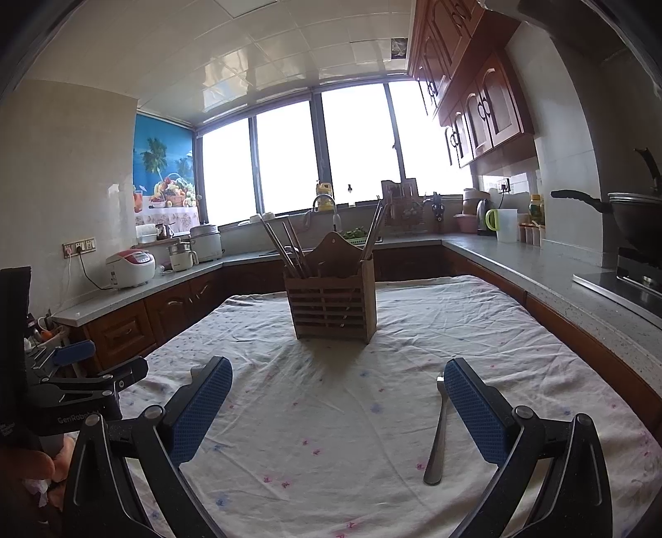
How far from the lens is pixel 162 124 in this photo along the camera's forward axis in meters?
1.605

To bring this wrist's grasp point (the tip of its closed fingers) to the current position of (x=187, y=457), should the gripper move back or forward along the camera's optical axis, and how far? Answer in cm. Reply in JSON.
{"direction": "back", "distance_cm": 7.2}

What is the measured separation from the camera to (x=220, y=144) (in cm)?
216.0

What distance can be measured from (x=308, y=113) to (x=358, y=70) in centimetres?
62.8

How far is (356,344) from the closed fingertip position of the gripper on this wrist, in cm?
29.5

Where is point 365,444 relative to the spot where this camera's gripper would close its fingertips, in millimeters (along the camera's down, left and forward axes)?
(117, -27, 78)

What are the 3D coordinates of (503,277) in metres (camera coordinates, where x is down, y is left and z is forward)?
(-0.019, -0.445, 0.574)

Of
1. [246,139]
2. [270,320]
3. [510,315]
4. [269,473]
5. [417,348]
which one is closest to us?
[269,473]

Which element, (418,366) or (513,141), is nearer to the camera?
(418,366)

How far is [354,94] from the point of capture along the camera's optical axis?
1.855 meters

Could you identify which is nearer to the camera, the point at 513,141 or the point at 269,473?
the point at 269,473

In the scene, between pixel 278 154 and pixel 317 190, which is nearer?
pixel 317 190

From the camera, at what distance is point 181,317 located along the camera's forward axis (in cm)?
122.0

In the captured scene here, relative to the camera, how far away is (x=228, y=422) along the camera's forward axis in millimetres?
249

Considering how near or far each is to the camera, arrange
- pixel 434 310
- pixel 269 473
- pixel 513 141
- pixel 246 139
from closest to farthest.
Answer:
pixel 269 473, pixel 434 310, pixel 513 141, pixel 246 139

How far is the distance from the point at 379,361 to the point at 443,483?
218 millimetres

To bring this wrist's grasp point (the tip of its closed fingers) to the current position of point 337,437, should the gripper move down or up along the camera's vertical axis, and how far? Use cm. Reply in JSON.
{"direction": "down", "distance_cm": 11.7}

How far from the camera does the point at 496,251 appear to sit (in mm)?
801

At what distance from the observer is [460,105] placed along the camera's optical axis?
1149mm

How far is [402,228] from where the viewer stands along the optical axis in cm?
174.2

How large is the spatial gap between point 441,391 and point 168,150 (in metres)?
2.639

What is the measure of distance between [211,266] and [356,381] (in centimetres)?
147.1

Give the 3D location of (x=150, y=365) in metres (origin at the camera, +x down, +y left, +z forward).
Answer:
(0.157, 0.361, 0.380)

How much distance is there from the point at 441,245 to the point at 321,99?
175.8cm

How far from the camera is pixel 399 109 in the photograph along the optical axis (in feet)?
5.976

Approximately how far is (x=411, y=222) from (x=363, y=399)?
1612 millimetres

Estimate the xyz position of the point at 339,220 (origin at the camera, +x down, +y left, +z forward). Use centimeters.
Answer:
(-46.7, -2.3, 184.6)
